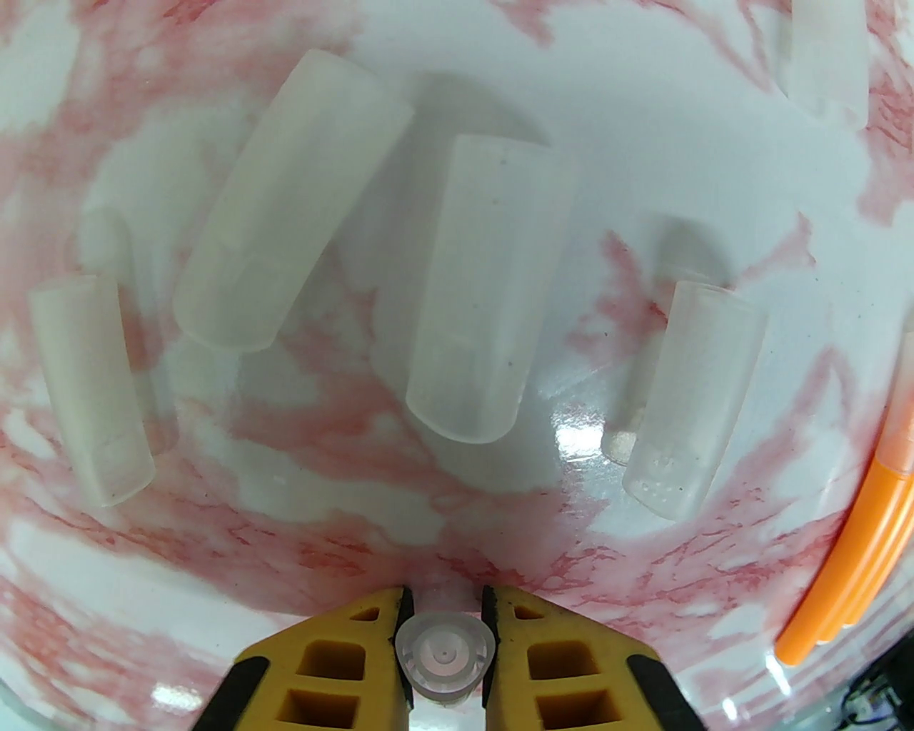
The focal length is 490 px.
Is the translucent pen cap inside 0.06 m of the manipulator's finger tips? yes
